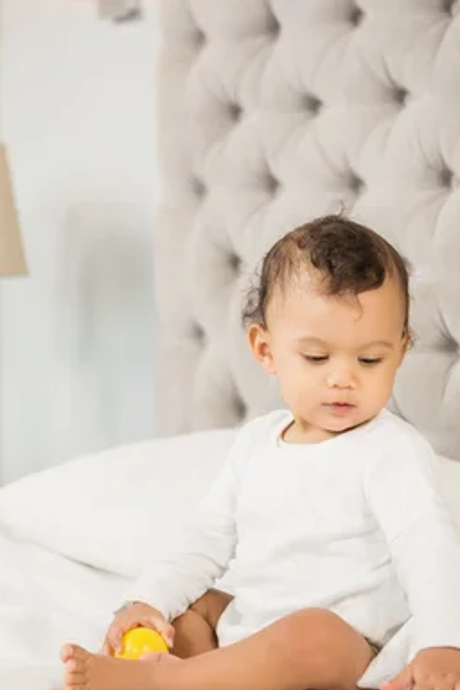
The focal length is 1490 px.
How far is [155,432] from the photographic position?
10.2ft

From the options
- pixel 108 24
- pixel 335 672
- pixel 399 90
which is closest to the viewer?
pixel 335 672

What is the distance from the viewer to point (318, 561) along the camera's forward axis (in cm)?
171

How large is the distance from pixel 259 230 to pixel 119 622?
1.10 meters

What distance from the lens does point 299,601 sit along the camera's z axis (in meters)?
1.70

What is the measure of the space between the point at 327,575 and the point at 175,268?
4.10ft

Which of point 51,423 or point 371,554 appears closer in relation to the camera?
point 371,554

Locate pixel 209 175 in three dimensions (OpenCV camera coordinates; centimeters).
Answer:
(-4, -32, 280)

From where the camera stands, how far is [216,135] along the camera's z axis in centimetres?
281

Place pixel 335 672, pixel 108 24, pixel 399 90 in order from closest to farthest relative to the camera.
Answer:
pixel 335 672 → pixel 399 90 → pixel 108 24

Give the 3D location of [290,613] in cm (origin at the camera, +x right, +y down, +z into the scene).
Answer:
(7, 31, 169)

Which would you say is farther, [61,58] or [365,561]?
[61,58]

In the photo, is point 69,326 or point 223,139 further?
point 69,326

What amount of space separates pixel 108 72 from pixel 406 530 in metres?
1.92

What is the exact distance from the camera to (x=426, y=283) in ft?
7.88

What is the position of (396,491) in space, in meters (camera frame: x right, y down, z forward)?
(0.18, 0.16, 1.66)

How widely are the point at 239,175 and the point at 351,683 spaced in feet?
4.37

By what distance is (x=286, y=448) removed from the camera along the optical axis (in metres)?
1.79

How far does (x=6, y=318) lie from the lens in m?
3.62

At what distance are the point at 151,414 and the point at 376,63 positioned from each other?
1057 mm

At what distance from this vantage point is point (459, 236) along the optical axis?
236cm

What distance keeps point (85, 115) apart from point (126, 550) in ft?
4.83

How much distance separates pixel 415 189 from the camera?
96.3 inches
